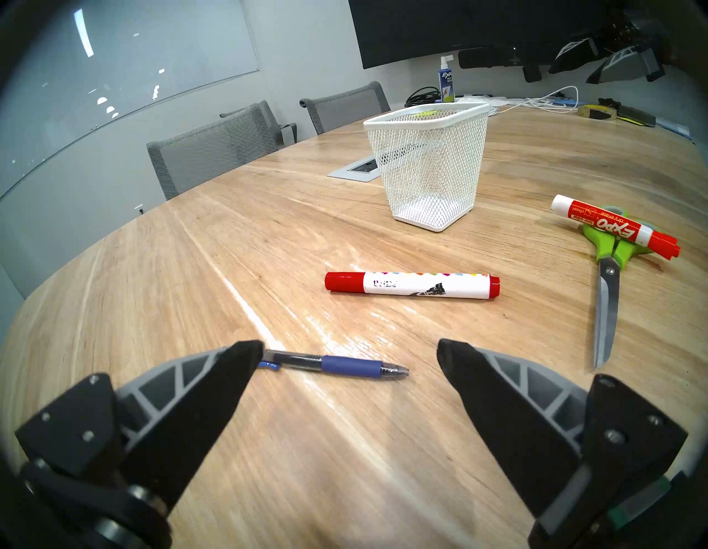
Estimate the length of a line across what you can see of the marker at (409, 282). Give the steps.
Actual size ≈ 13.5 cm
Endpoints: (325, 279), (499, 287)
Apparent size = √((499 − 325)² + (287 − 279)²) = 174 px
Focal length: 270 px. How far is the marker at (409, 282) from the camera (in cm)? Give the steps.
Depth = focal length × actual size ÷ apparent size = 270 × 13.5 ÷ 174 = 20.9 cm
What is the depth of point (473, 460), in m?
0.116
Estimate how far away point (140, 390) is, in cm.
6.3
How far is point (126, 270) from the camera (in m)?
0.397
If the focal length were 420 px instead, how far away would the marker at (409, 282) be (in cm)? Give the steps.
Depth = focal length × actual size ÷ apparent size = 420 × 13.5 ÷ 174 = 32.6 cm
